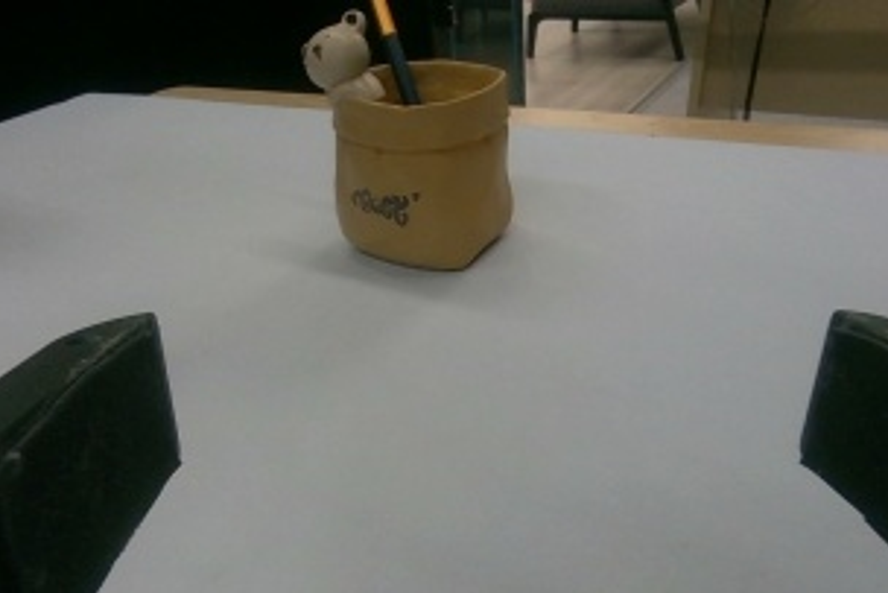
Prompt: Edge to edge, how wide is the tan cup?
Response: 77 mm

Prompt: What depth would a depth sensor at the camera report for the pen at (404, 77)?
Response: 298 mm

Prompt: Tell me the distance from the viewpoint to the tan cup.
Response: 272 mm

